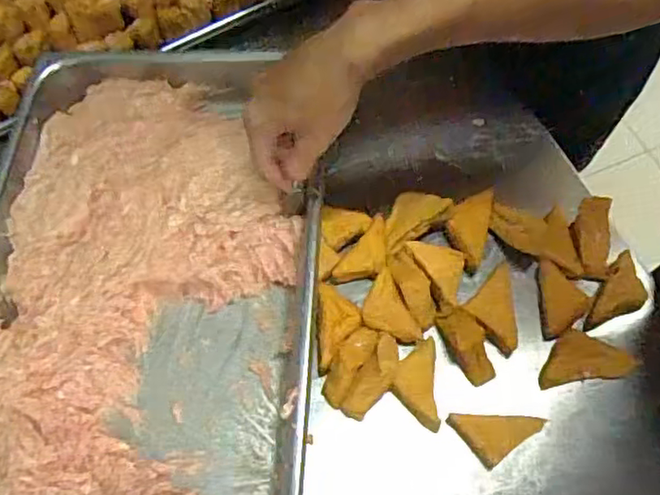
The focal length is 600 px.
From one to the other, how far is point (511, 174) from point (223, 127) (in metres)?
0.323

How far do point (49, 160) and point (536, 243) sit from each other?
1.663 ft

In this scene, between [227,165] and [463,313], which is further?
[227,165]

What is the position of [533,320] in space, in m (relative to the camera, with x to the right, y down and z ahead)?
(0.196, 0.070, 0.574)

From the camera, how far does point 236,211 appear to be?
1.899ft

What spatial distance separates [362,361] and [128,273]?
0.239 metres

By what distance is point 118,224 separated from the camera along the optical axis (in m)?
0.601

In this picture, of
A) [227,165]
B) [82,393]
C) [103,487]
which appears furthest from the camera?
[227,165]

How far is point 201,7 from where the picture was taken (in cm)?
73.5

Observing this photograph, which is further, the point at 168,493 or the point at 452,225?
the point at 452,225

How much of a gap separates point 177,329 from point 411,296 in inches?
9.30

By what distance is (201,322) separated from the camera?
597 mm

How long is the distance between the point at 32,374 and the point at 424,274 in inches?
14.59

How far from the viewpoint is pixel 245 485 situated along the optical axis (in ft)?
1.691

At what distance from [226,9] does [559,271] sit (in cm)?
50.7

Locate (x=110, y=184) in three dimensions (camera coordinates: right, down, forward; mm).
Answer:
(-228, -65, 621)

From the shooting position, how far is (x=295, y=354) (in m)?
0.553

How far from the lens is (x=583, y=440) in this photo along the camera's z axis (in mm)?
539

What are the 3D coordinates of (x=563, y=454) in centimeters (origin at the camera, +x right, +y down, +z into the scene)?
(21.0, 18.5, 53.5)

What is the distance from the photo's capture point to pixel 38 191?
0.601m

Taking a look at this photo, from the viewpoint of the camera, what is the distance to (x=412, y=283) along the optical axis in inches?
22.19

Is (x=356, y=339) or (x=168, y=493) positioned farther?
(x=356, y=339)

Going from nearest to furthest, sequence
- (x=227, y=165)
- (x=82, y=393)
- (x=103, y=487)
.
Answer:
(x=103, y=487) → (x=82, y=393) → (x=227, y=165)
